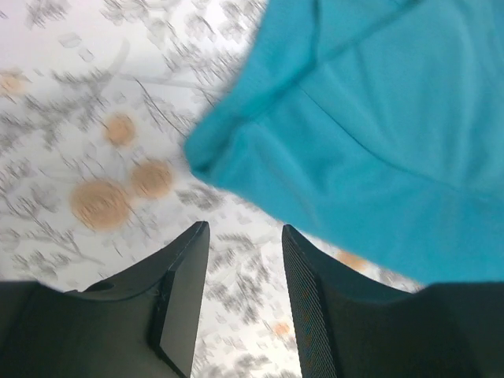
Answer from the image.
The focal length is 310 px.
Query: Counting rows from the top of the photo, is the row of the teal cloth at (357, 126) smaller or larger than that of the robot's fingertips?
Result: Smaller.
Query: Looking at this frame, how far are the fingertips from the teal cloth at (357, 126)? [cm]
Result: 12.4 centimetres.
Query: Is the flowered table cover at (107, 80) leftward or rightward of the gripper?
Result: Left.
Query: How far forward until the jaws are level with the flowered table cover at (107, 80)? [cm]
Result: 9.3 centimetres.
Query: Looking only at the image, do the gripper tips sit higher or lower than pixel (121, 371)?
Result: Higher.
